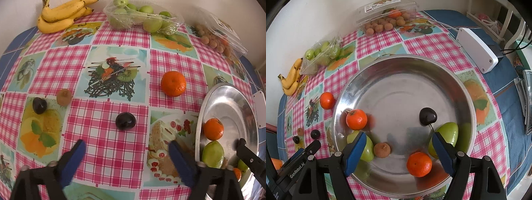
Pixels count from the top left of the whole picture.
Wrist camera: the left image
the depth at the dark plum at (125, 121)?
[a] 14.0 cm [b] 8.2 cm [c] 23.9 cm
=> [a]
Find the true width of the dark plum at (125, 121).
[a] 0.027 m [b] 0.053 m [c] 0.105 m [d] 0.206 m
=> [a]
